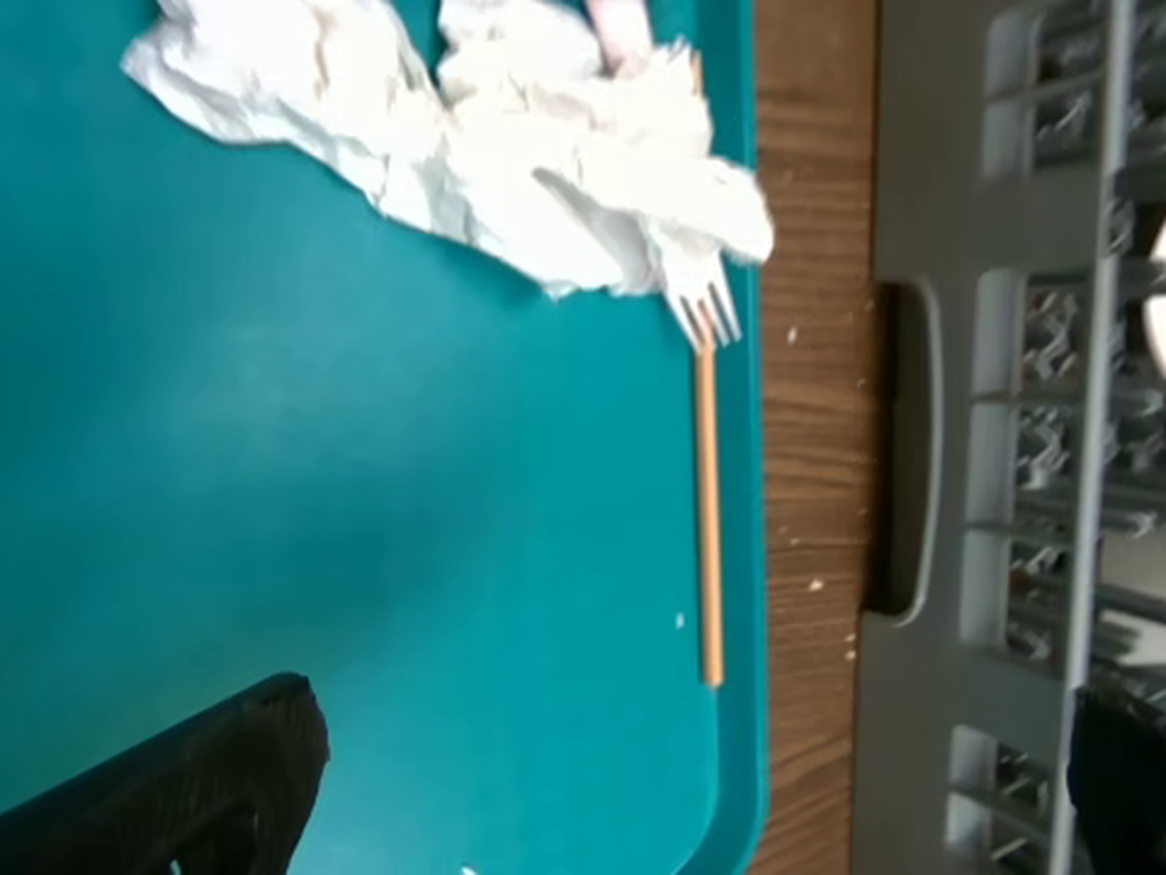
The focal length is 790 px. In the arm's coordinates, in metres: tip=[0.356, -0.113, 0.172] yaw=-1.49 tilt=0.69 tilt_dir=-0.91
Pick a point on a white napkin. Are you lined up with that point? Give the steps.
White napkin: pixel (538, 159)
Spot straight below the gripper: (368, 500)
Error right in the image ~ 0.039 m
Error up in the image ~ 0.099 m
Image right, in the arm's axes = (cos(yaw), sin(yaw)) = (cos(-1.49), sin(-1.49)) = (0.081, -0.997)
Image up, in the arm's axes = (-sin(yaw), cos(yaw)) = (0.997, 0.081)
Move = error right * image right + error up * image up = 0.039 * (0.081, -0.997) + 0.099 * (0.997, 0.081) = (0.102, -0.031) m
Goal = tip + move = (0.356, -0.113) + (0.102, -0.031) = (0.458, -0.144) m
Distance to move = sqrt(0.102**2 + (-0.031)**2) = 0.107 m
Lined up (within 0.02 m)? 0.107 >= 0.02, so no
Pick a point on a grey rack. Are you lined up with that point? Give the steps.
Grey rack: pixel (1067, 108)
Spot straight below the gripper: (368, 500)
Error right in the image ~ 0.225 m
Error up in the image ~ 0.136 m
Image right, in the arm's axes = (cos(yaw), sin(yaw)) = (cos(-1.49), sin(-1.49)) = (0.081, -0.997)
Image up, in the arm's axes = (-sin(yaw), cos(yaw)) = (0.997, 0.081)
Move = error right * image right + error up * image up = 0.225 * (0.081, -0.997) + 0.136 * (0.997, 0.081) = (0.154, -0.213) m
Goal = tip + move = (0.356, -0.113) + (0.154, -0.213) = (0.510, -0.326) m
Distance to move = sqrt(0.154**2 + (-0.213)**2) = 0.263 m
Lined up (within 0.02 m)? 0.263 >= 0.02, so no
